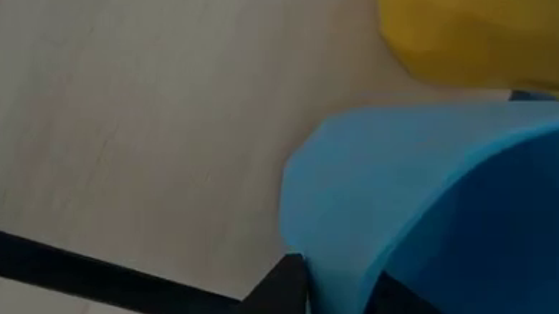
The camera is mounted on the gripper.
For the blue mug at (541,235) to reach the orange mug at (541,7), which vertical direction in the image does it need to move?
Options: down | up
up

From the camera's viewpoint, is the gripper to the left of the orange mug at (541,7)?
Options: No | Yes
Yes

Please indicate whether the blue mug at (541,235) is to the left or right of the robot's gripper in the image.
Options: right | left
right

